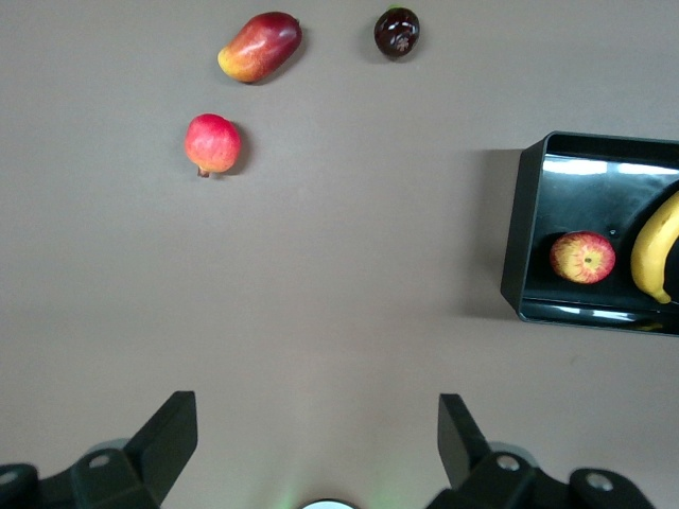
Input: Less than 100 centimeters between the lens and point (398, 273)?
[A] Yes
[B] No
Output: A
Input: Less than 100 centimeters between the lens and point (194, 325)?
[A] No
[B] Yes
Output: B
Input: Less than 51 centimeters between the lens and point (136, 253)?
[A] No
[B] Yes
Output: A
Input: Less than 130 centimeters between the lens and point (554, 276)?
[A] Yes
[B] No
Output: A
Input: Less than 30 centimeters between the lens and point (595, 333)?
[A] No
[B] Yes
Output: A
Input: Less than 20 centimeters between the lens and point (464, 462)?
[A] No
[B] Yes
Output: B
